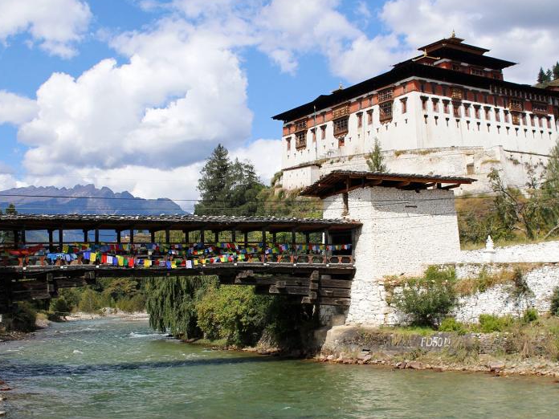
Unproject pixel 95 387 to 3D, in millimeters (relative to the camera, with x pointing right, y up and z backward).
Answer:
(-6546, -6351, -23968)

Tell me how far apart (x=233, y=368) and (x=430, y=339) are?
8250 millimetres

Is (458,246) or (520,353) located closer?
(520,353)

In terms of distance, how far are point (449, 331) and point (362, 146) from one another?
42.7m

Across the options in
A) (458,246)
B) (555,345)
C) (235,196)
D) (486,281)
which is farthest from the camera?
(235,196)

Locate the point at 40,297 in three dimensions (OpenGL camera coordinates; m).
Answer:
(-8.81, -3.24, -24.84)

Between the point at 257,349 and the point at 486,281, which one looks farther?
the point at 257,349

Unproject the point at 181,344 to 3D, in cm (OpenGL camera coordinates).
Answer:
(-569, -784, -3873)

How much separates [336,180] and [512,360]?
37.5 ft

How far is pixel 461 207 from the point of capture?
184 feet

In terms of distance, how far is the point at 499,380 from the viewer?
73.0ft

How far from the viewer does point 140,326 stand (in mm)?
56964

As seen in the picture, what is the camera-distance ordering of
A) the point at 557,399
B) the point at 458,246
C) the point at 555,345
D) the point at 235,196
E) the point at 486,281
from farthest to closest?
the point at 235,196
the point at 458,246
the point at 486,281
the point at 555,345
the point at 557,399

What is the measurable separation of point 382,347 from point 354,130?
4379 centimetres

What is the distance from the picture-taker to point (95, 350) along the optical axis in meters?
36.8

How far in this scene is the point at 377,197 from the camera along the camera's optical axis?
30390 mm

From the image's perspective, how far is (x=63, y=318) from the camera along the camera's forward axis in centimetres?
6810

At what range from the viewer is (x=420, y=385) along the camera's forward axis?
868 inches

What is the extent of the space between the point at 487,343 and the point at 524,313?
2503 millimetres

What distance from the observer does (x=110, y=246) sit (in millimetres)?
26788

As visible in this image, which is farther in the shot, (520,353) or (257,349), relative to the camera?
(257,349)

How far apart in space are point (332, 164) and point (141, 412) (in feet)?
170

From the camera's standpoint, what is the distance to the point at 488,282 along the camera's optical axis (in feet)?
89.3
